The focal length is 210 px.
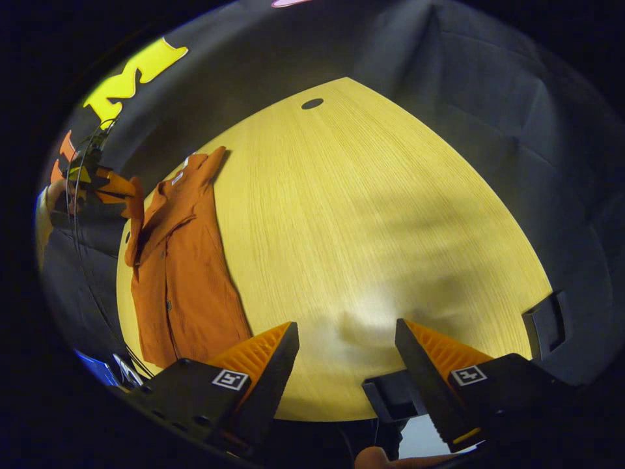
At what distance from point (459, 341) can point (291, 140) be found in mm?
421

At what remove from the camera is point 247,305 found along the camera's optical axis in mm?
245

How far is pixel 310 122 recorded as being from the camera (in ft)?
1.193

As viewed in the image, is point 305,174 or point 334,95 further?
point 334,95

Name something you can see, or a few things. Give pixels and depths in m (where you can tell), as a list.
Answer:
- garment (178, 286): 0.311 m
- dark bracket (544, 322)

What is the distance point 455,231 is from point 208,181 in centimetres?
44.5

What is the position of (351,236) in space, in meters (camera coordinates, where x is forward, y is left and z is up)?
(0.224, -0.043, -0.002)

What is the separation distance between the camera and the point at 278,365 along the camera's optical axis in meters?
0.092

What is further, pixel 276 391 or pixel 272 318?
pixel 272 318

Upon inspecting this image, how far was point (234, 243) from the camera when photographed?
300 mm

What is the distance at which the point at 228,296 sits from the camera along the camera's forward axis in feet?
0.837

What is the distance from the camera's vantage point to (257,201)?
31.5 centimetres

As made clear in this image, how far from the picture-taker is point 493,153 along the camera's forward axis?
370mm

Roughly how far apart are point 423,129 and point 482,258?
0.229 m

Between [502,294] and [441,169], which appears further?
[441,169]

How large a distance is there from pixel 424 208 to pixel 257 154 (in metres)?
0.331

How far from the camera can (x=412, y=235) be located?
19.5 cm

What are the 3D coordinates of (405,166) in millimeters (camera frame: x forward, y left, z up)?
(232, -114, 99)
